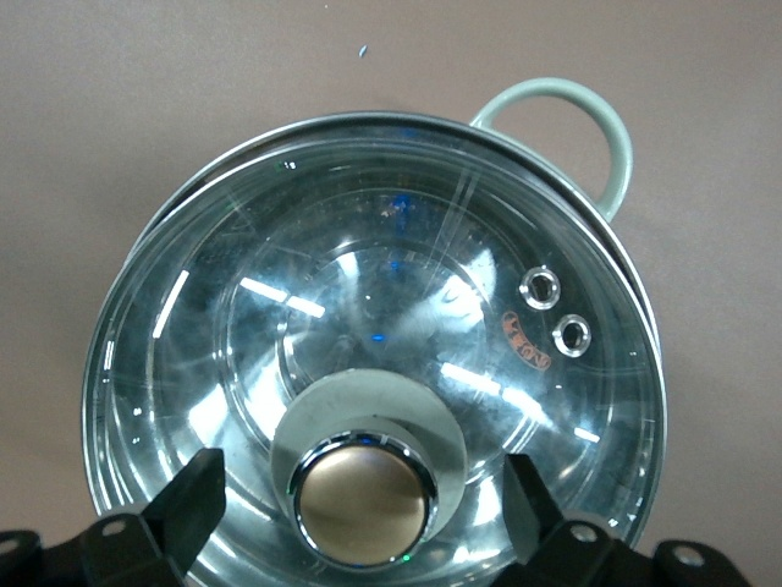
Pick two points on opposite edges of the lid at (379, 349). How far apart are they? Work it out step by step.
Real size ≈ 22.8 cm
Endpoints: (91, 349), (656, 349)
Size in pixels = 656 − 91 = 565 px
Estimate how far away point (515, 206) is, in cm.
19.6
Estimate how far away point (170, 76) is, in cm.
30.4
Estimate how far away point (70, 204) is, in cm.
32.0
